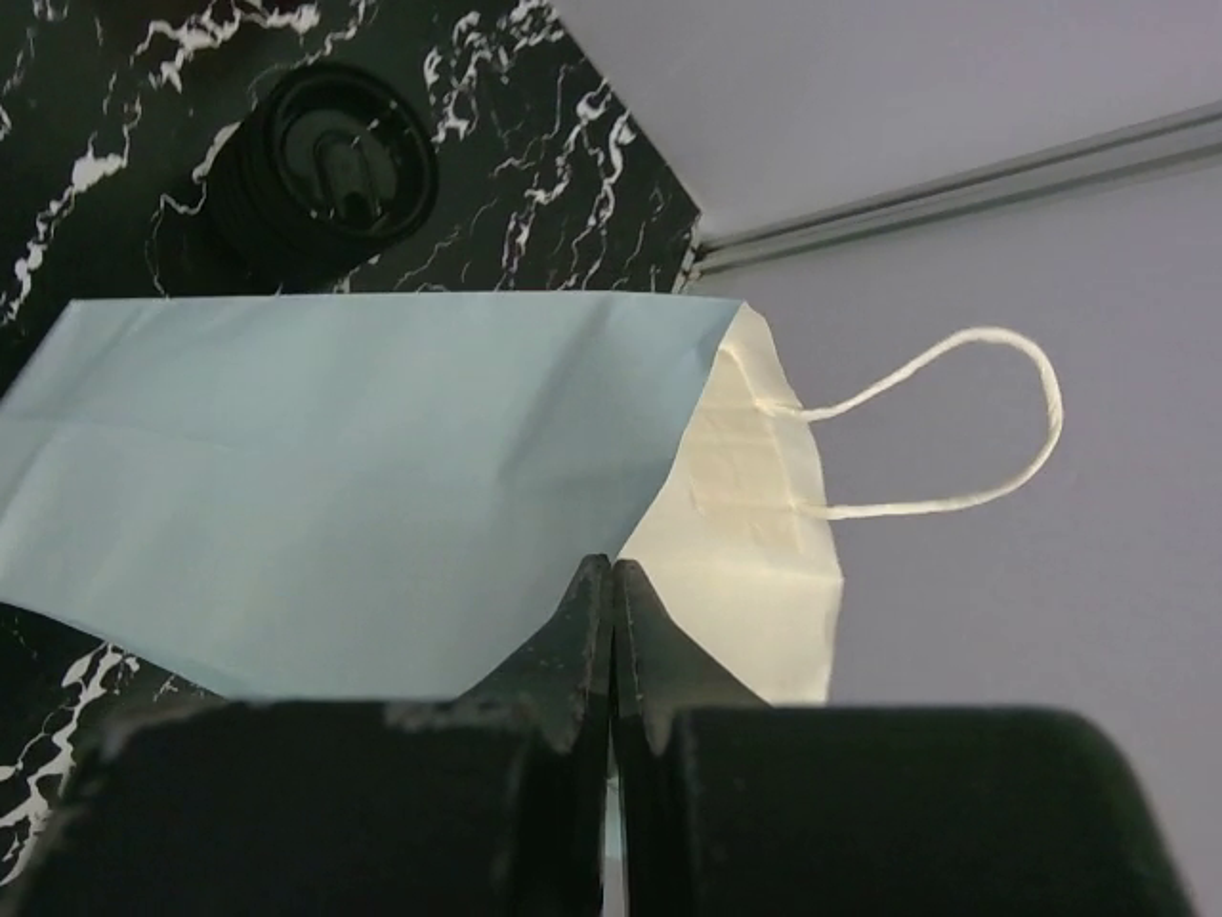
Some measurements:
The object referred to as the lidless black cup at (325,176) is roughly 12 cm long.
